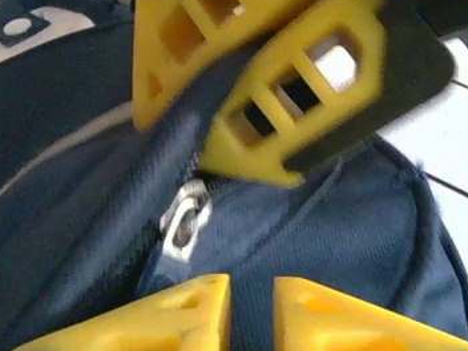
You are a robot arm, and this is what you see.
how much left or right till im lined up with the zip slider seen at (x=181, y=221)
1.3 cm left
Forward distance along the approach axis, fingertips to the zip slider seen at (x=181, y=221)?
around 0.9 cm
